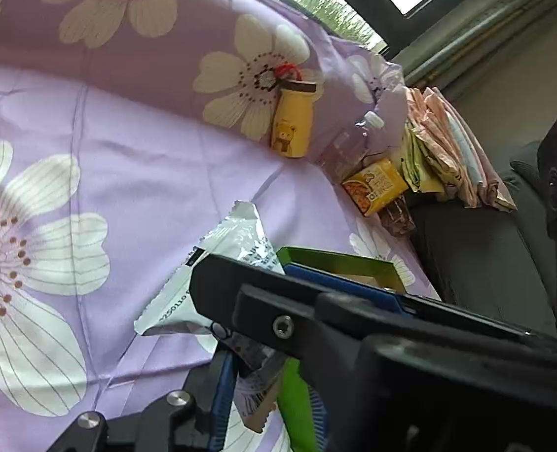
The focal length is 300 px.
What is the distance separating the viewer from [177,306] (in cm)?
11.0

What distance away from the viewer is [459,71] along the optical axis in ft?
3.383

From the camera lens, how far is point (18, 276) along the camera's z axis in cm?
15.2

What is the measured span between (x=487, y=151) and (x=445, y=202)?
1.783 ft

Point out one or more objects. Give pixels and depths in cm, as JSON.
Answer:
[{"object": "white snack packet", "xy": [233, 237], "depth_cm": 13.3}, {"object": "orange carton", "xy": [373, 185], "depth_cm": 60.5}, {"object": "yellow bear bottle", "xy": [293, 125], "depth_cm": 50.1}]

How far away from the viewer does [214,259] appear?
0.084 metres

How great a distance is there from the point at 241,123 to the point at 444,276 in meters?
0.635

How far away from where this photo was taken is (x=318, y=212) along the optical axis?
1.544 feet

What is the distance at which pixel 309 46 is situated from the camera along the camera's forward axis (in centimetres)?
52.1

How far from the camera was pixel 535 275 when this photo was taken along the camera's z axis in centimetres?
66.2

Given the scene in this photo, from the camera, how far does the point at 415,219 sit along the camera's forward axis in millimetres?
841

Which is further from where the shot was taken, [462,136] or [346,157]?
[462,136]

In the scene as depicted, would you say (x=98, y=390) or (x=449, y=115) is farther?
(x=449, y=115)

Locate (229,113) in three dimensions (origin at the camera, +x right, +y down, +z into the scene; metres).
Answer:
(-0.081, -0.191, 0.481)

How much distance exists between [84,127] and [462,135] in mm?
833

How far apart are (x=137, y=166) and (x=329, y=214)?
0.306 metres

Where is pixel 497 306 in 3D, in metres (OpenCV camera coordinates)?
(0.588, 0.195, 0.635)
